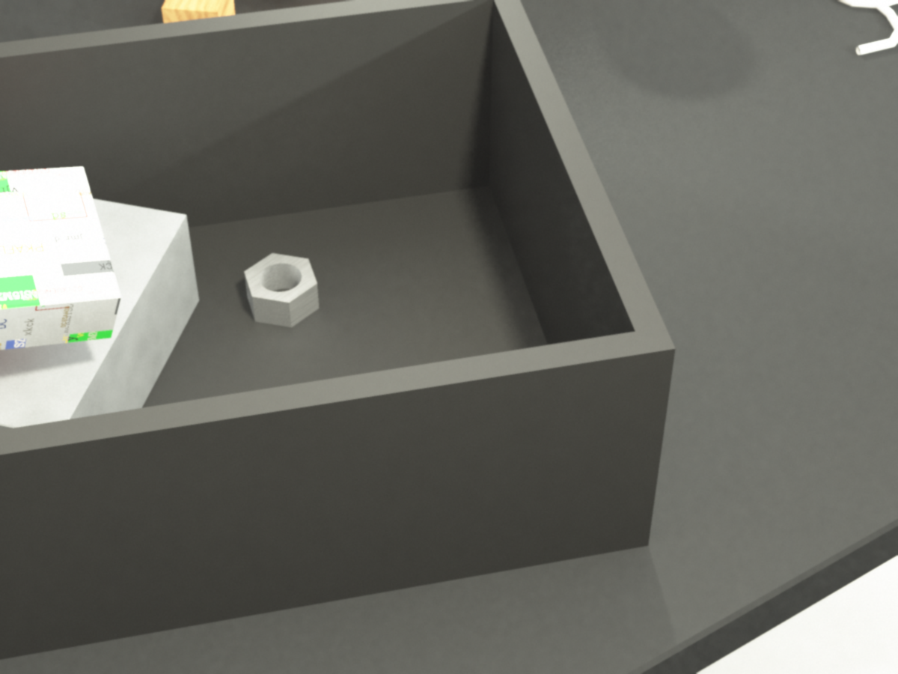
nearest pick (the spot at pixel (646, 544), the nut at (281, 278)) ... spot at pixel (646, 544)
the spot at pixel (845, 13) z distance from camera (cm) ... 99
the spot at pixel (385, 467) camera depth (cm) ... 63
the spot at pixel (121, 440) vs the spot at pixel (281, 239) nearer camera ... spot at pixel (121, 440)
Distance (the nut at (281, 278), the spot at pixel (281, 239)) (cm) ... 4
